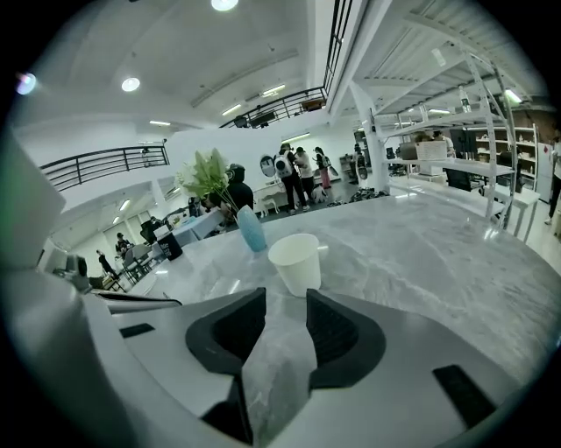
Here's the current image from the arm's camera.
Does the spot at (356,310) or the spot at (302,333) sit farther from the camera? Use a full sentence.
Depth comparison of the spot at (356,310) and the spot at (302,333): the farther is the spot at (302,333).
What depth would a depth sensor at the camera report for the spot at (273,313), in cm? Round it. Use a full sentence.
The z-distance from the camera to the spot at (273,313) is 17 centimetres.
What depth does the camera see the spot at (266,185) at, in cm? Round it. Use a full sentence.
Seen from the camera, the spot at (266,185) lies at a depth of 343 centimetres.
Check whether the distance from the camera to the spot at (206,230) is below 200 centimetres. True or false?
True.
Please tell me the depth of the spot at (359,234) as seen from the camera. (Unit: cm) Round it. Tell me briefly.
The depth of the spot at (359,234) is 28 centimetres.
Please compute the straight-line distance between the spot at (266,185) and the spot at (206,230). (Unit: cm) Round it. Use a full sentence.
Going straight from the spot at (266,185) to the spot at (206,230) covers 241 centimetres.
Could you tell me how far apart the spot at (356,310) and the spot at (273,313) really are, in cm? Round it. Use a full sentence.
The real-world distance between the spot at (356,310) and the spot at (273,313) is approximately 14 centimetres.
How far into the scene is the spot at (374,260), counting from the camera, in cm? Round it. Use a full sentence.
The distance between the lens and the spot at (374,260) is 19 centimetres.
